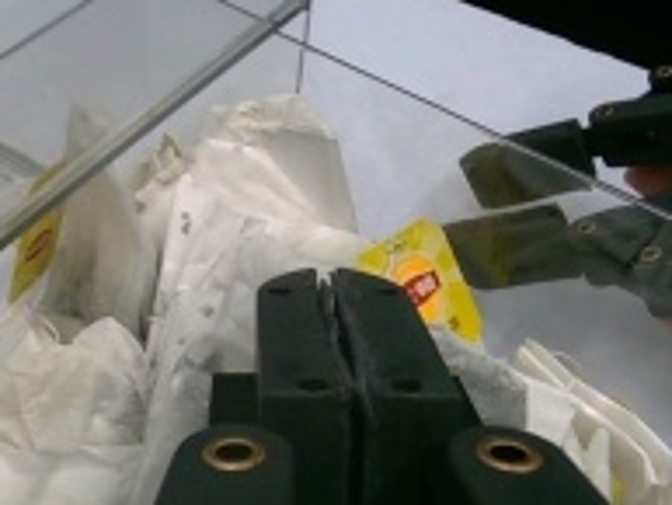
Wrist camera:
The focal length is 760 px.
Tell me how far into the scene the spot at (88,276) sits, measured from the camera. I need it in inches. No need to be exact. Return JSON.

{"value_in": 7}

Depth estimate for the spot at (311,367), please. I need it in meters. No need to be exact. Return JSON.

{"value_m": 0.09}

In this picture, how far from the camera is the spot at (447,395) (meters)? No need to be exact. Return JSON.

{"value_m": 0.08}

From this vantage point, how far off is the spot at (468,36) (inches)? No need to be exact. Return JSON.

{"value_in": 15}

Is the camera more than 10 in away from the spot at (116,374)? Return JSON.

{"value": false}

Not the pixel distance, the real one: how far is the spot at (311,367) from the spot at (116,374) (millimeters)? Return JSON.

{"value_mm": 67}

